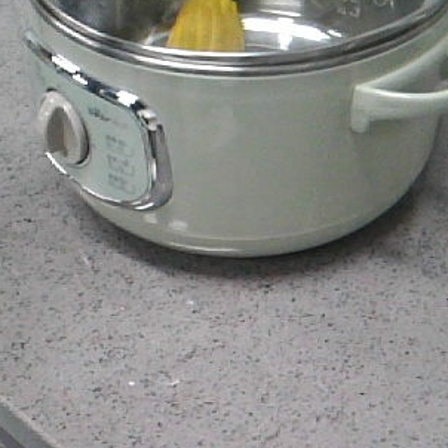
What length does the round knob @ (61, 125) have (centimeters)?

Looks like 4.0 cm.

